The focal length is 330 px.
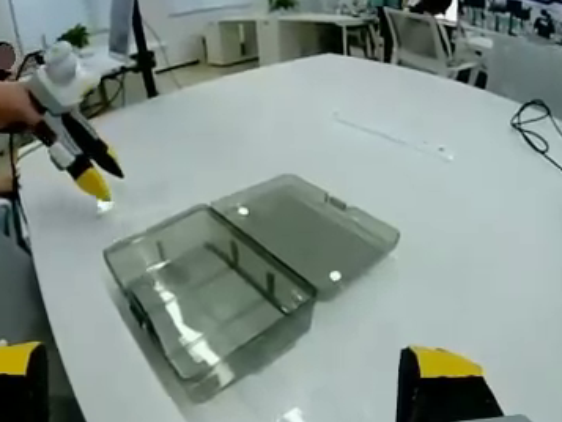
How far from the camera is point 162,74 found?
14.456 feet

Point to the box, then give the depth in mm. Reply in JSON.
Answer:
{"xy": [238, 266], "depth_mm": 310}

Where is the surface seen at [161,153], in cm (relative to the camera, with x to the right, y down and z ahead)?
(-20.3, -9.9, 53.8)

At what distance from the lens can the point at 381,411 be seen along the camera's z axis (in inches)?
7.78

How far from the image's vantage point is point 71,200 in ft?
1.393

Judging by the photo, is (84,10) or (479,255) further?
(84,10)

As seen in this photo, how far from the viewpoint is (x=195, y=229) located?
328mm

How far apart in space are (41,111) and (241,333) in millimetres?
328

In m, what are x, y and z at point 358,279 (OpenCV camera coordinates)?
(0.073, 0.063, 0.303)

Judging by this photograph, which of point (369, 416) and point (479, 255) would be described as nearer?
point (369, 416)

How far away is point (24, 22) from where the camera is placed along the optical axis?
3.012 m

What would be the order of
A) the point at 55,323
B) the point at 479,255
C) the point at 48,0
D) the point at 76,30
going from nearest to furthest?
the point at 55,323
the point at 479,255
the point at 76,30
the point at 48,0

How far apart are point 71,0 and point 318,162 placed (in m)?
4.983

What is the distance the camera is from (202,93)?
2.714ft

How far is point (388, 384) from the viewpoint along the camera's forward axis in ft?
0.703

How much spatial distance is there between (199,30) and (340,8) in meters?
2.229

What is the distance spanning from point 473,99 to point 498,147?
1.050ft

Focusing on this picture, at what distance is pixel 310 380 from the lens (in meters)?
0.222
